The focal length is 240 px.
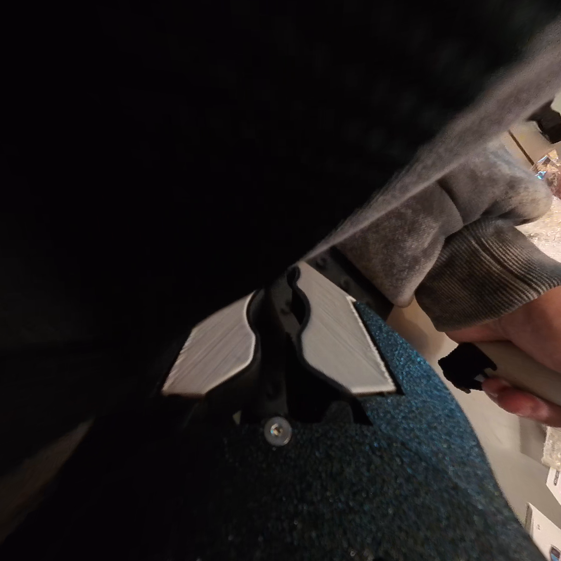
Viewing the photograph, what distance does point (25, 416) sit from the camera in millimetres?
69

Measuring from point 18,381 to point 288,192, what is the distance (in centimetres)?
6.4

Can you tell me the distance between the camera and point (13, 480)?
0.08 meters

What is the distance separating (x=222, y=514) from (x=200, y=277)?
5.8cm

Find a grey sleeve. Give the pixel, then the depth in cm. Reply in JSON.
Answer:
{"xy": [449, 242], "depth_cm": 14.3}

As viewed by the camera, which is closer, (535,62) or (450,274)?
(535,62)

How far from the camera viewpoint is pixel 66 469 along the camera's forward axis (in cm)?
4.9

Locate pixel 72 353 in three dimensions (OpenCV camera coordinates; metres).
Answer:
(-0.062, 0.022, 0.070)

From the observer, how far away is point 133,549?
0.04 metres

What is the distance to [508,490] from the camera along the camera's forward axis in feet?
0.72

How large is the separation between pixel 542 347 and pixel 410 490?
0.14 m

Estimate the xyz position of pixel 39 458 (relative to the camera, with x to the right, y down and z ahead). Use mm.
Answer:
(-80, 59, 78)

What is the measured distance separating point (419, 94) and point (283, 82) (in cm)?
1.9

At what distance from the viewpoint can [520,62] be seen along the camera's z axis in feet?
0.10

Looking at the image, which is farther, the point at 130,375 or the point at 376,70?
the point at 130,375

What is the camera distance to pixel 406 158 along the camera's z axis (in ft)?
0.13

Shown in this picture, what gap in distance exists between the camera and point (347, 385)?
0.211 ft

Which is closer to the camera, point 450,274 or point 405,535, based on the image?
point 405,535
